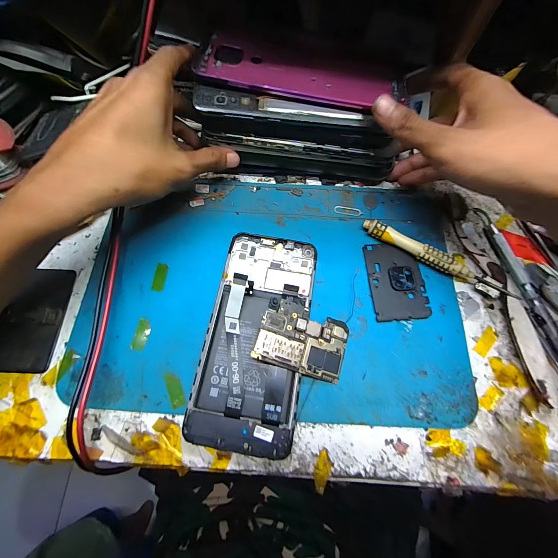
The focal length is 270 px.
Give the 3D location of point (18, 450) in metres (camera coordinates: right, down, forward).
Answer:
(-0.172, 0.113, 0.177)

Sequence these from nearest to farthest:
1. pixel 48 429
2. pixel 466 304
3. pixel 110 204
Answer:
pixel 110 204
pixel 48 429
pixel 466 304

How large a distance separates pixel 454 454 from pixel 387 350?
0.076 meters

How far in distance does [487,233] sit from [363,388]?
18.0 cm

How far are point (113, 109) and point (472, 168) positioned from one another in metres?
0.213

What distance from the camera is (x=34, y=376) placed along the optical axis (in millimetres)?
193

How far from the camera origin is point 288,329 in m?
0.192

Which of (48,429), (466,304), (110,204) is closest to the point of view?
(110,204)

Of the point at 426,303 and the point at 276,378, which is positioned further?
the point at 426,303

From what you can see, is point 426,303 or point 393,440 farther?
point 426,303

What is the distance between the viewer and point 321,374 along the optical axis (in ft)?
0.623

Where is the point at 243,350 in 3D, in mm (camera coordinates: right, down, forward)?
(-26, 52, 192)

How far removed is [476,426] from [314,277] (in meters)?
0.154

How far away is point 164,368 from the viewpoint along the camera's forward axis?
0.195 m

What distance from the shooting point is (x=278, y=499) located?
0.409m

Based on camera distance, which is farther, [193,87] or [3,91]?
[3,91]

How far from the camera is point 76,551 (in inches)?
21.60

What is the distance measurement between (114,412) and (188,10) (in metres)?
0.343

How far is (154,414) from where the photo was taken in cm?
18.6

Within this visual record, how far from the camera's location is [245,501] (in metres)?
0.401

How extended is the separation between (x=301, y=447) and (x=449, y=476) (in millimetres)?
98

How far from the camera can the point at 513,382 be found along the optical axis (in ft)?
0.650

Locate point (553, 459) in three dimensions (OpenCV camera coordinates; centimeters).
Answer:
(18.4, 12.1, 18.0)
